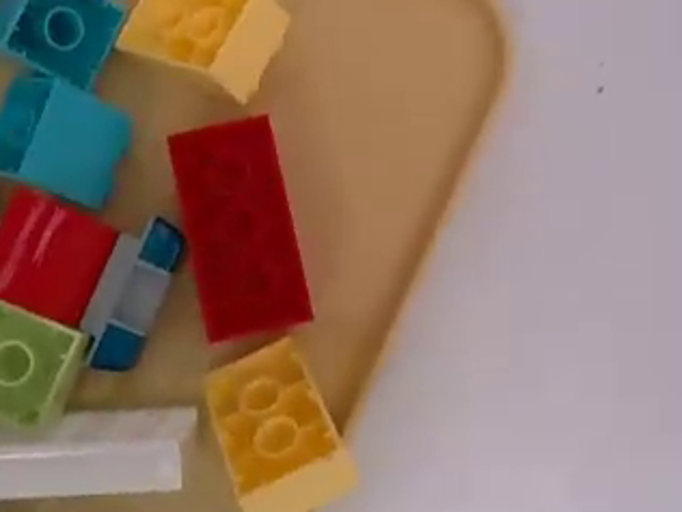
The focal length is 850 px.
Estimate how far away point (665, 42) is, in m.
0.29
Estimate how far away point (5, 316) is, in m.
0.25
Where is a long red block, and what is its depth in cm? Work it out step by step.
Pixel: (238, 227)
Opposite edges: (214, 124), (262, 332)
Size in the image = sqrt((262 - 214)^2 + (332 - 124)^2) = 213 px
Real size ≈ 6.5 cm
Depth = focal length * real size / size in the image = 850 * 6.5 / 213 = 25.9 cm
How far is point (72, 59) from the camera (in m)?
0.27
